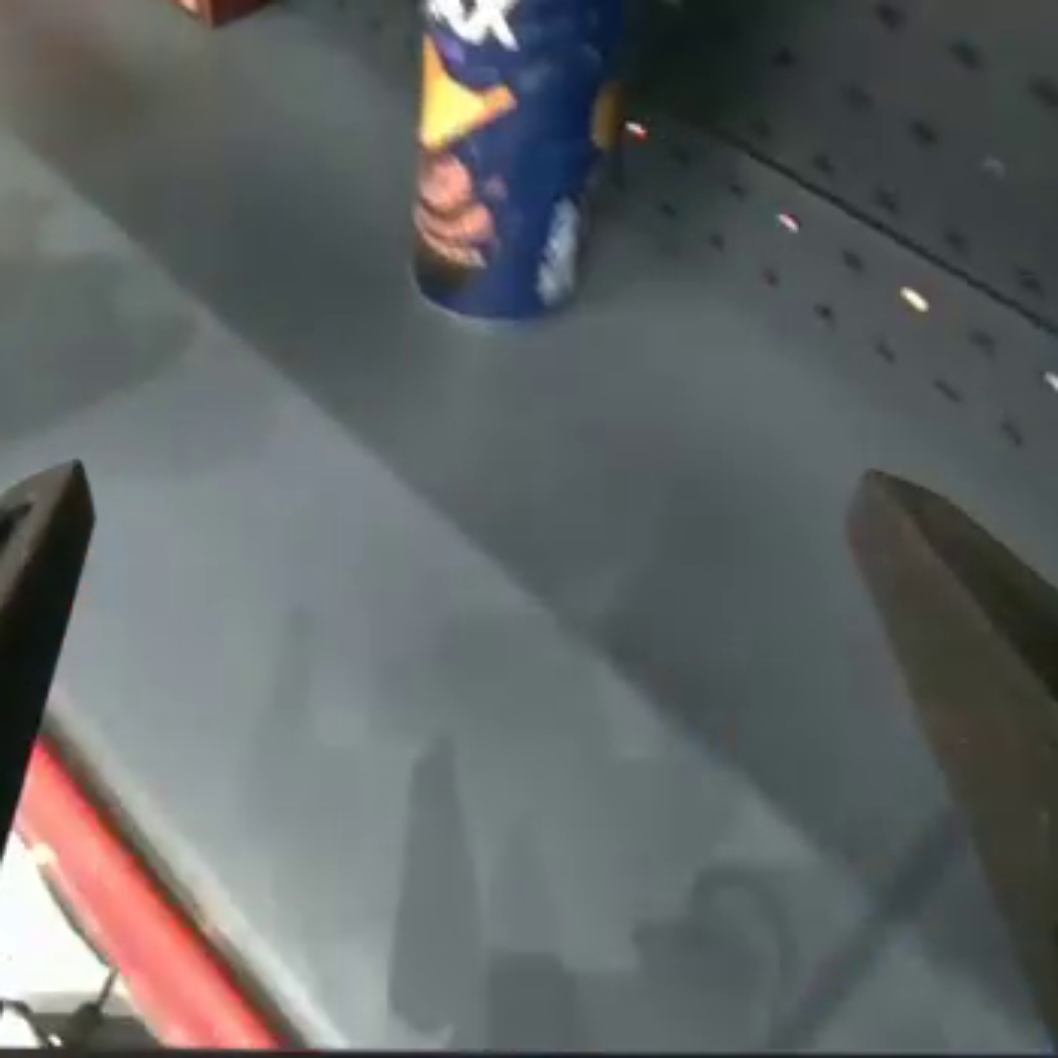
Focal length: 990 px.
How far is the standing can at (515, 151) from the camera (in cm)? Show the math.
Real size: about 5.8 cm
Opposite edges: (420, 149), (601, 153)
Apparent size = sqrt((601 - 420)^2 + (153 - 149)^2) = 181 px
Depth = focal length * real size / apparent size = 990 * 5.8 / 181 = 31.7 cm
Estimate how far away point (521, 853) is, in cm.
27.4
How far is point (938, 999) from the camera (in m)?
0.258
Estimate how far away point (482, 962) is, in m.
0.259
